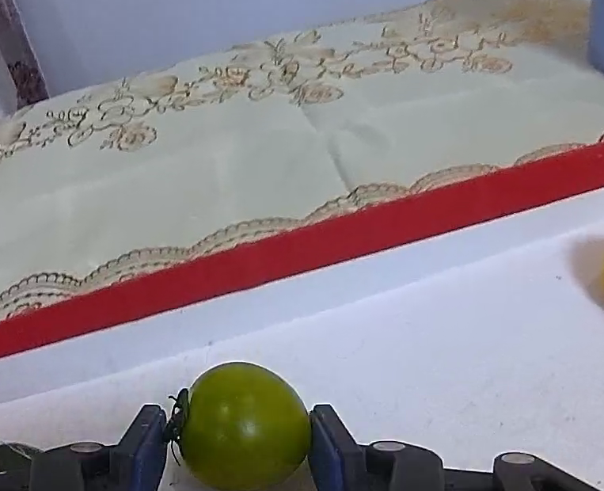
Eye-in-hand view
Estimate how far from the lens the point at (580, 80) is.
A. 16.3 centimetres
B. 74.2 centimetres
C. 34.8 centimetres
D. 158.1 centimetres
C.
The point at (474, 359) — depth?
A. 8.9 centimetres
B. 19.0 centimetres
B.
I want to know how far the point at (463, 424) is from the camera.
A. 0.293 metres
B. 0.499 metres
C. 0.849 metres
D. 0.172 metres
D.
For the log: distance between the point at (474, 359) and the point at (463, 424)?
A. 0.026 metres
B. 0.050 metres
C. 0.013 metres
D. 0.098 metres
A.
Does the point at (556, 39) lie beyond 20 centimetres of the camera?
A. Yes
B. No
A.
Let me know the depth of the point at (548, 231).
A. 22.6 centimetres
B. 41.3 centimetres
A.
